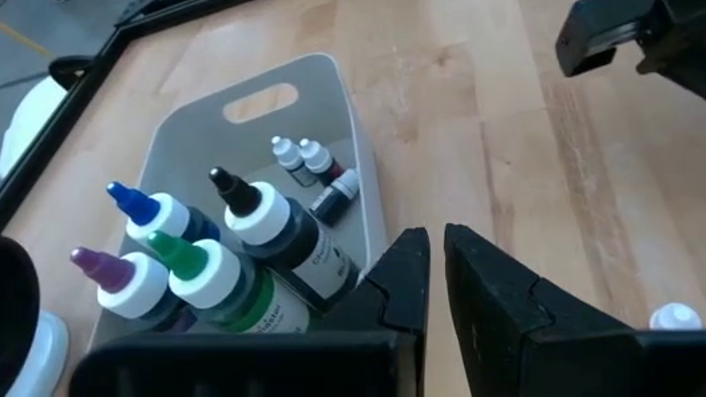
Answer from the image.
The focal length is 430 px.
The white cap @ (674, 317): how far above or below the gripper axis, as the wrist camera sees it, in centimeters? down: 5.7 cm
Sideways adjustment for the white cap @ (674, 317), in centimeters? right: 9.9 cm
What's the depth of the white cap @ (674, 317) in this frame, in centimeters? 16.5 cm
